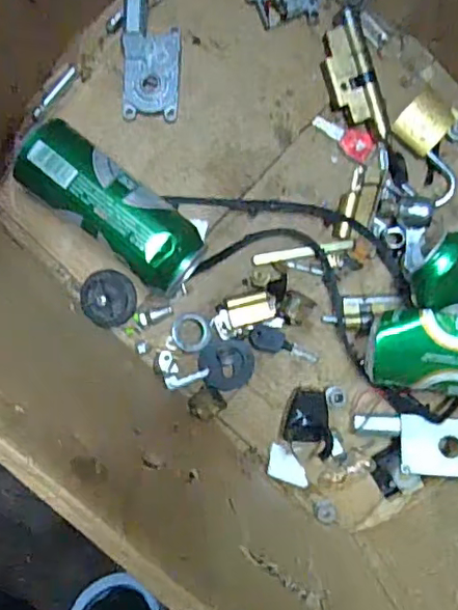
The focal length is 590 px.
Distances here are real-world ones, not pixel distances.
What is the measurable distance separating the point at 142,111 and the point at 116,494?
1.195ft

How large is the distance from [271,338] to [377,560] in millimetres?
208

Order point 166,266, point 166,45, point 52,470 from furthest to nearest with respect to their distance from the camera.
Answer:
point 166,45 → point 166,266 → point 52,470

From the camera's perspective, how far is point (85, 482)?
0.770ft

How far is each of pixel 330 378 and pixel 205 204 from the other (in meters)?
0.20

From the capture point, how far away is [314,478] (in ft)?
1.81

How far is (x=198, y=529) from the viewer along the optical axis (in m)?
0.30

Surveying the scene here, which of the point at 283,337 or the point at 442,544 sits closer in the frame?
the point at 442,544

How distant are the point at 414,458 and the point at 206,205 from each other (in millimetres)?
288

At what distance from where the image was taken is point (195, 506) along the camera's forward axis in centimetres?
32.6

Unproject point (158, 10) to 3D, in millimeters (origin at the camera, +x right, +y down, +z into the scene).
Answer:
(-62, -258, 519)

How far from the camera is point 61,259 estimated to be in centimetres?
52.8

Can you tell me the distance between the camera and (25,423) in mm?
242

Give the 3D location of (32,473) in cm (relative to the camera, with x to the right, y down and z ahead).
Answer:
(-7.6, 6.5, 22.1)

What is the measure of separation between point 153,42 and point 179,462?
35.3 cm

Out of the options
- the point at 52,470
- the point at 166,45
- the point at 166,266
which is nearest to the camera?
the point at 52,470

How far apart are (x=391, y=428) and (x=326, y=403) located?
0.06m

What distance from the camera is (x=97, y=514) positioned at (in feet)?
0.73

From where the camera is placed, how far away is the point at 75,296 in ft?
1.74

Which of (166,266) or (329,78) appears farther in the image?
(329,78)

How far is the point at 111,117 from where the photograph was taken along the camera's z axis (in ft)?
1.72

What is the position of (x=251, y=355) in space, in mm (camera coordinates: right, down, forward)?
(21, 47, 547)
